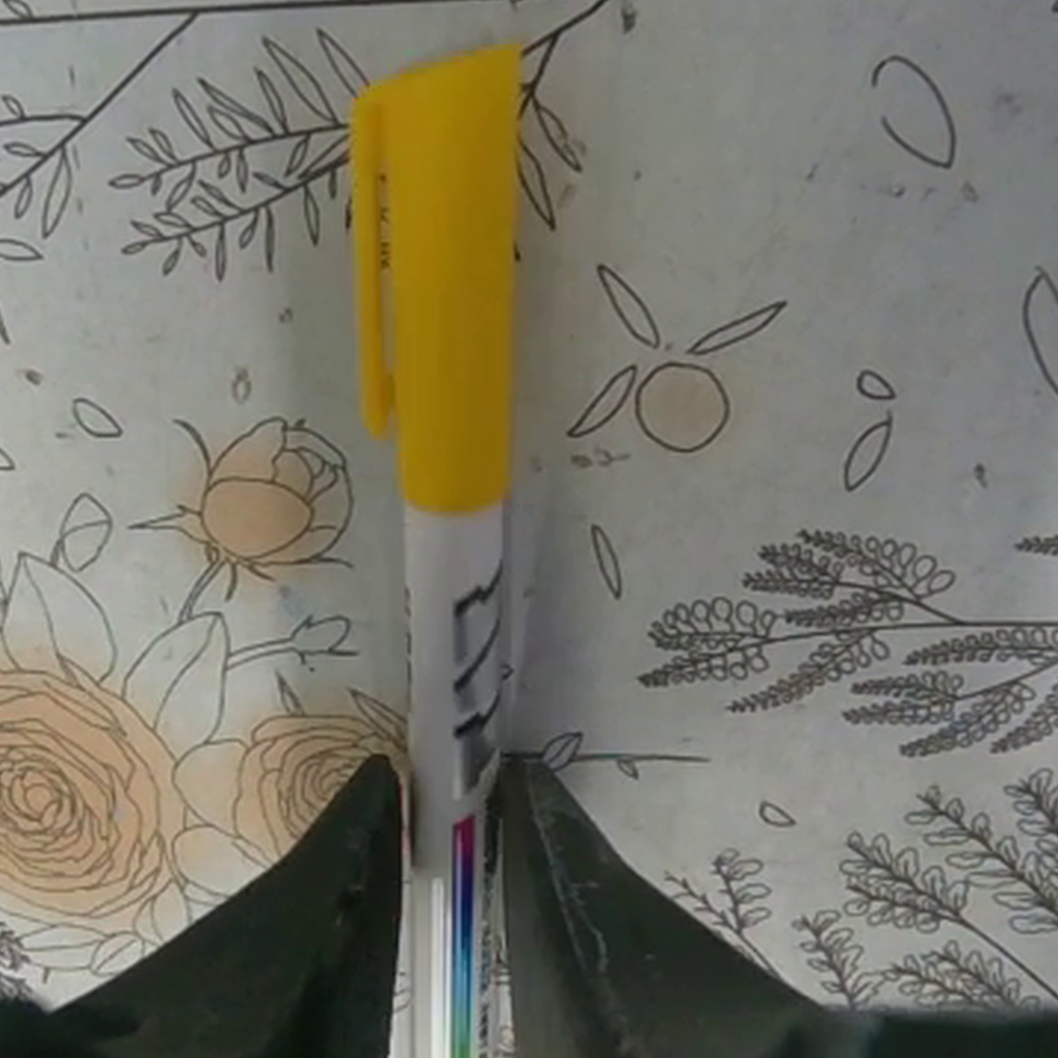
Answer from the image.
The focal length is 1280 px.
At its longest, the yellow cap at (x=438, y=116) measures roughly 1.6 inches.
The camera sees the yellow cap at (x=438, y=116) at a depth of 4.5 inches.
